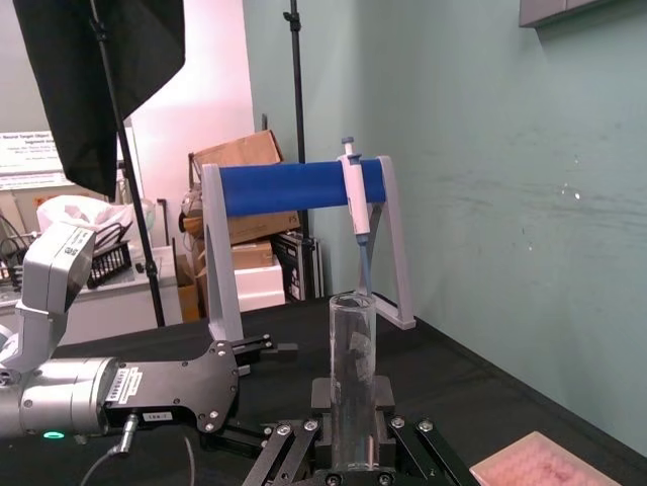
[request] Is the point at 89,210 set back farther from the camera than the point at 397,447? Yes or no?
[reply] Yes
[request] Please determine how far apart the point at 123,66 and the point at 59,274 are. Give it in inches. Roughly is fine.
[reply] 41 in
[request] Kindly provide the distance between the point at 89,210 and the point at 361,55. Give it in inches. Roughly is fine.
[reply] 40 in
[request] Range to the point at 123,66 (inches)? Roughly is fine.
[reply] 41 in
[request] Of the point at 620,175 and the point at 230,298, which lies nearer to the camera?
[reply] The point at 230,298
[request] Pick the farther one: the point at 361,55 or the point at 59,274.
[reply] The point at 361,55
